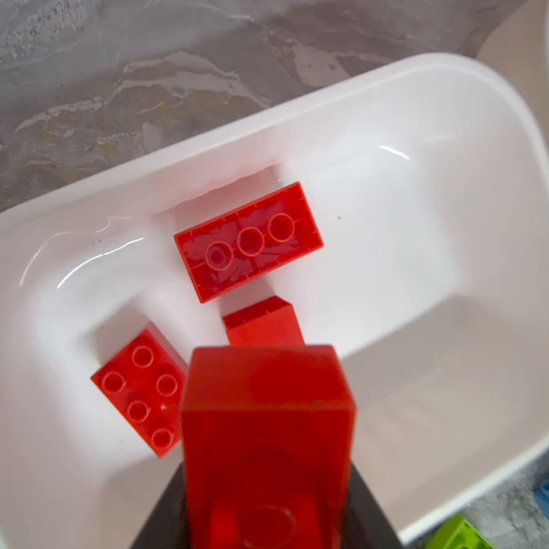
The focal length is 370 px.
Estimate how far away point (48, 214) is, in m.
0.119
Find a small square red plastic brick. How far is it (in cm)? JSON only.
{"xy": [265, 323], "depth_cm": 16.5}
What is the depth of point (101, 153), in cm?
18.1
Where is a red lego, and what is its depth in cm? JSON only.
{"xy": [261, 235], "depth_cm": 17.4}
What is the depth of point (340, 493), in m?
0.072
